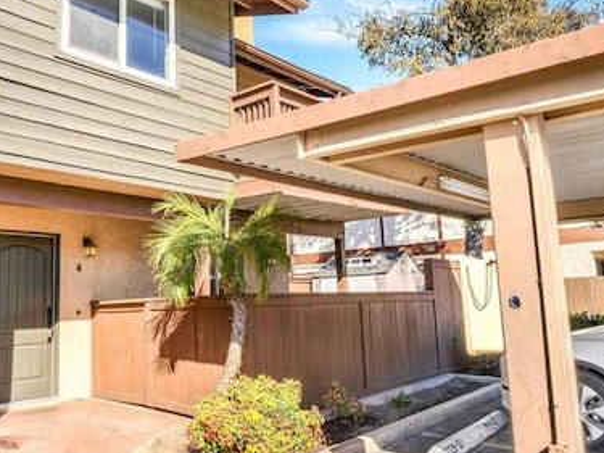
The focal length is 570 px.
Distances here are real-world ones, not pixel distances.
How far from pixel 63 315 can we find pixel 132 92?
3.34 m

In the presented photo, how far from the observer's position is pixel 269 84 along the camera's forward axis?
26.1 ft

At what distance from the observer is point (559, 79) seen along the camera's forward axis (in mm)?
3235

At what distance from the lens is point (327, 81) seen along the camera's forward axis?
1166 centimetres

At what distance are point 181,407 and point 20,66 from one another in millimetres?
4437

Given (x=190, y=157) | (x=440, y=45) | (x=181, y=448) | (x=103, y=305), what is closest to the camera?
(x=190, y=157)

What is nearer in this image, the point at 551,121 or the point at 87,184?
the point at 551,121

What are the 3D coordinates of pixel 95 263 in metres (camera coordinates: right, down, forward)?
(-3.14, 0.57, 8.44)

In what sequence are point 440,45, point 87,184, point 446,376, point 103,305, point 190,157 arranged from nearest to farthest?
1. point 190,157
2. point 87,184
3. point 103,305
4. point 446,376
5. point 440,45

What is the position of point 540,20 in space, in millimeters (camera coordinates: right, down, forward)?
(5459, -4805, 13966)

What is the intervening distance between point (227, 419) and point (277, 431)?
0.43 meters

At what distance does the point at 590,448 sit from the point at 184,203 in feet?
15.6

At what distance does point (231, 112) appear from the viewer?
862 centimetres

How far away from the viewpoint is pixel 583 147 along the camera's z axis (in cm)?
480

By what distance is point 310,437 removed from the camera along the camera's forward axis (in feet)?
17.2

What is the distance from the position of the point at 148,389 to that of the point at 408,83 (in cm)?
558

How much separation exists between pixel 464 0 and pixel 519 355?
12547 mm

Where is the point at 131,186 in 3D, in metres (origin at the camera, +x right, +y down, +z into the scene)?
(-2.20, -0.52, 7.14)

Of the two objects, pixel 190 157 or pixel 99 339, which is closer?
pixel 190 157

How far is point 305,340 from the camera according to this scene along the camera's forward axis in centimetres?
736

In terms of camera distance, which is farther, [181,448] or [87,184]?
[87,184]

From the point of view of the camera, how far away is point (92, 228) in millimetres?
8393

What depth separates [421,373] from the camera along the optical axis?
9634mm
